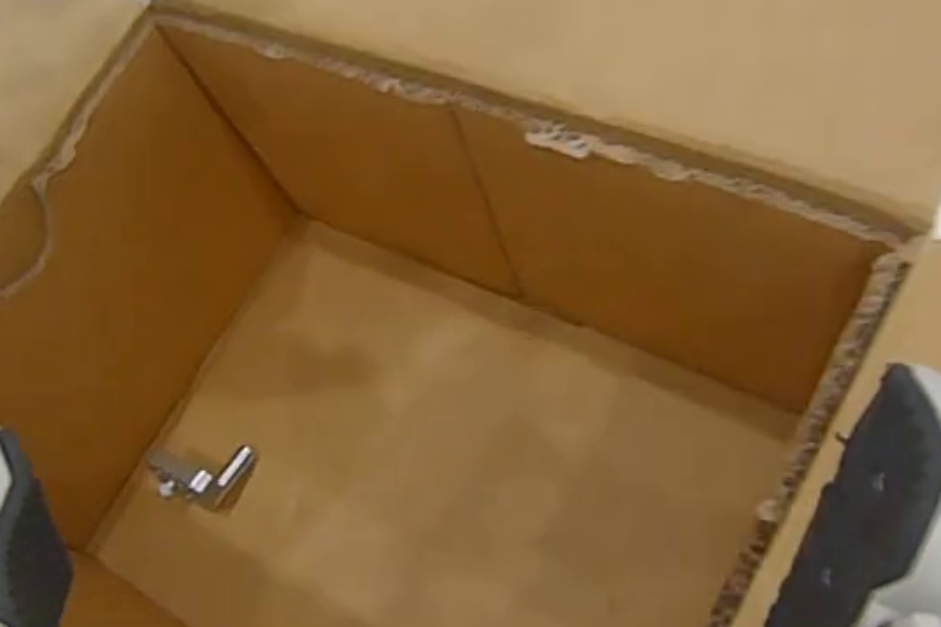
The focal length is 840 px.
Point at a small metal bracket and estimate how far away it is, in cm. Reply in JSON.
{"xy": [213, 489], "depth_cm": 40.9}
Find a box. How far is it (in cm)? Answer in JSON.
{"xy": [510, 167], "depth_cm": 30.6}
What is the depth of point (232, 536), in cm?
41.6
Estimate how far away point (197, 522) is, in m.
0.425
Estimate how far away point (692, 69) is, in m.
0.245
